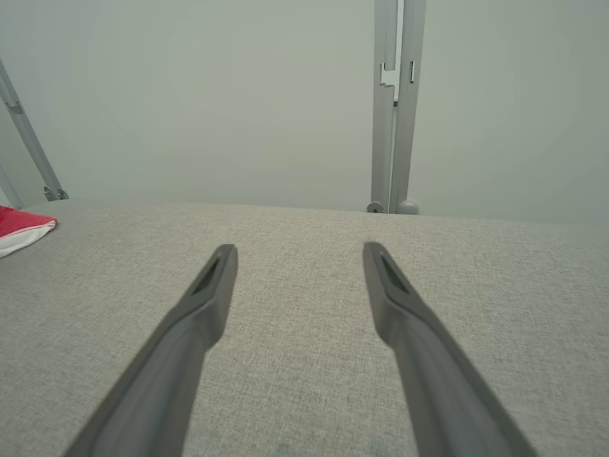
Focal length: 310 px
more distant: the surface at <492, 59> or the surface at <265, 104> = The surface at <265, 104>
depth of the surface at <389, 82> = 561 millimetres
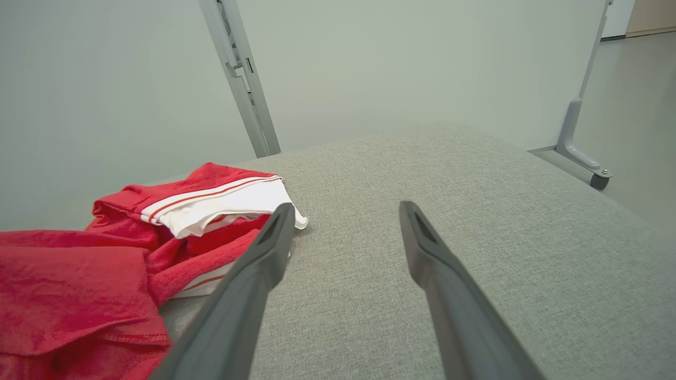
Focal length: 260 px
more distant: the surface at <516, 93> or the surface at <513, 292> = The surface at <516, 93>
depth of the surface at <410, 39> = 665 millimetres
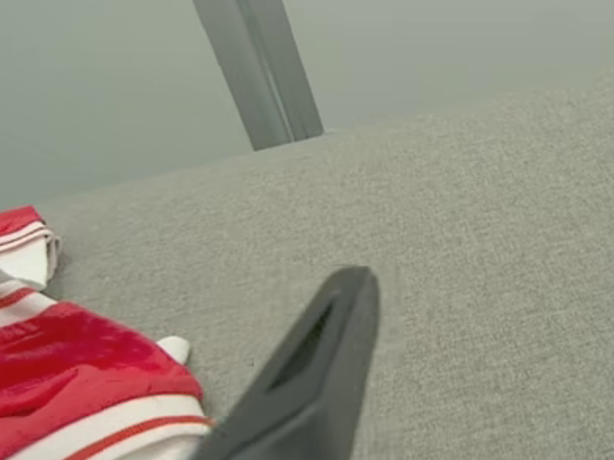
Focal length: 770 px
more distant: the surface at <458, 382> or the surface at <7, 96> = The surface at <7, 96>
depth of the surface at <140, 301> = 362 millimetres
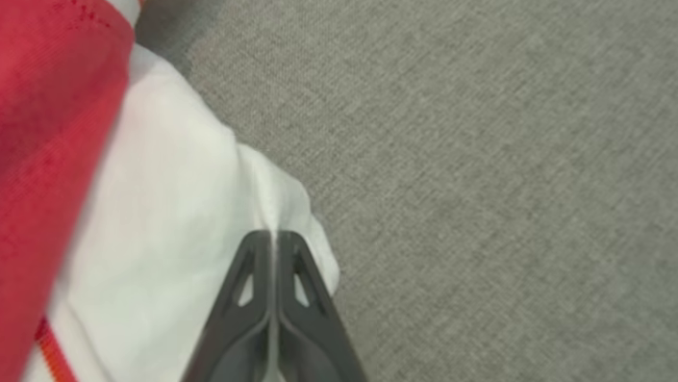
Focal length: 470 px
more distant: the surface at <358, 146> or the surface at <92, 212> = The surface at <358, 146>
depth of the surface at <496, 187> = 124 millimetres
